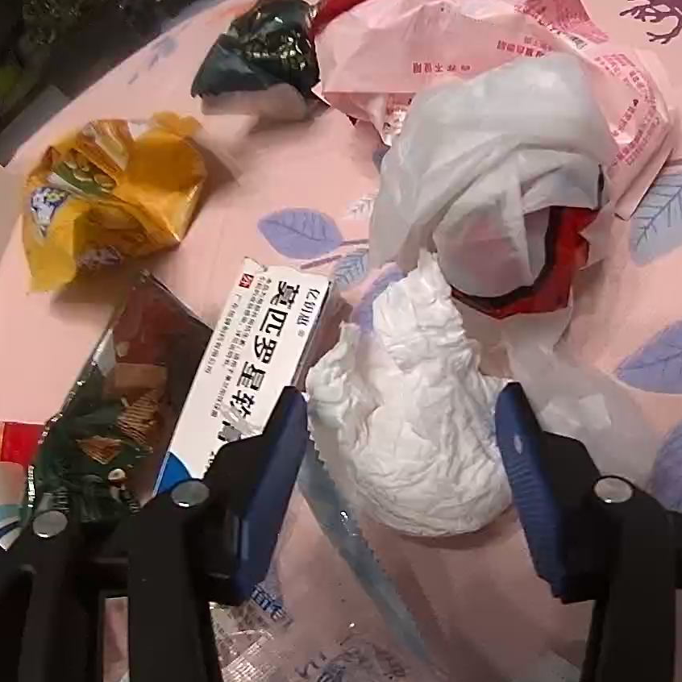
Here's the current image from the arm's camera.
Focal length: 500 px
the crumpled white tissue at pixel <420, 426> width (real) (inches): 1.9
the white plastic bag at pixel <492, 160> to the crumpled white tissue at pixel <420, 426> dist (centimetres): 6.7
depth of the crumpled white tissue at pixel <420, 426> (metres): 0.118
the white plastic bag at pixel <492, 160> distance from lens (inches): 4.6
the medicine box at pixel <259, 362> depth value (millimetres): 162
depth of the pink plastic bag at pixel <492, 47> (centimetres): 16.3
